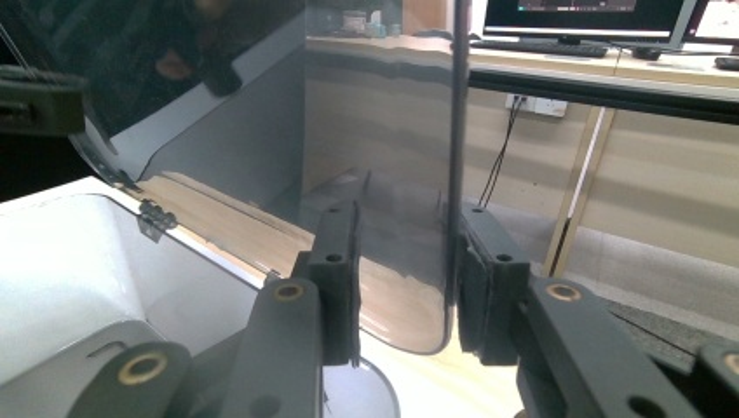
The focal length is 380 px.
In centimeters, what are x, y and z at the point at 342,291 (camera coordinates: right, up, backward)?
(-0.5, -1.7, -7.5)

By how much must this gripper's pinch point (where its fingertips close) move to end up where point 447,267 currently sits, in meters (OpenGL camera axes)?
(0.010, -0.008, 0.020)

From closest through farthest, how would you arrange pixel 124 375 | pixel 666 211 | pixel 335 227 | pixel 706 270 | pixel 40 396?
pixel 124 375, pixel 335 227, pixel 40 396, pixel 666 211, pixel 706 270

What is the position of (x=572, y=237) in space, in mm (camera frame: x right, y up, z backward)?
(678, -99, -1254)

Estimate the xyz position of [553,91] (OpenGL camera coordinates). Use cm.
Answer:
(38.6, 24.4, -78.8)

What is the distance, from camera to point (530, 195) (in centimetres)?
126.4

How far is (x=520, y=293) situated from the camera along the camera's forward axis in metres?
0.073

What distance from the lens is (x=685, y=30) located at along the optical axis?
1130 millimetres

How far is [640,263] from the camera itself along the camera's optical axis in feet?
4.745

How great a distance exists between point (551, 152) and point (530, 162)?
70mm

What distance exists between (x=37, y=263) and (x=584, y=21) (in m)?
1.558

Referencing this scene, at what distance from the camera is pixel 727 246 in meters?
1.036

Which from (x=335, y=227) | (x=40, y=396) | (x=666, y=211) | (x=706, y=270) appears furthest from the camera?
(x=706, y=270)

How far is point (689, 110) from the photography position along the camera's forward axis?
677mm

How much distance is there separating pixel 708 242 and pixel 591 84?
2.256 feet

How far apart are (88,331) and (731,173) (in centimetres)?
133.5

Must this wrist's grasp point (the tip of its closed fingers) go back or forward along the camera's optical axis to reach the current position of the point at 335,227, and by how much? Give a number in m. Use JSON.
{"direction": "back", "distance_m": 0.024}

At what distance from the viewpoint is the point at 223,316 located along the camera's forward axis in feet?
0.602

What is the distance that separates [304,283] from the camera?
7.1cm

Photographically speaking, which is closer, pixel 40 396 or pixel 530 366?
pixel 530 366

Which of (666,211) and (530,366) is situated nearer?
(530,366)

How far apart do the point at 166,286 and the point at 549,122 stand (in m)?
1.171

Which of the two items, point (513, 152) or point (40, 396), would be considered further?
point (513, 152)

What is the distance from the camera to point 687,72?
93.8 cm

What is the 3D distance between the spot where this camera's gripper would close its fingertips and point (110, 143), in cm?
18.4

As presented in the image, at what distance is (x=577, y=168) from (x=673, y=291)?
2.027 ft

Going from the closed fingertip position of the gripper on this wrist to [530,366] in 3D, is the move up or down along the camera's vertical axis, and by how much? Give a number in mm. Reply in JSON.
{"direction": "down", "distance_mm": 22}
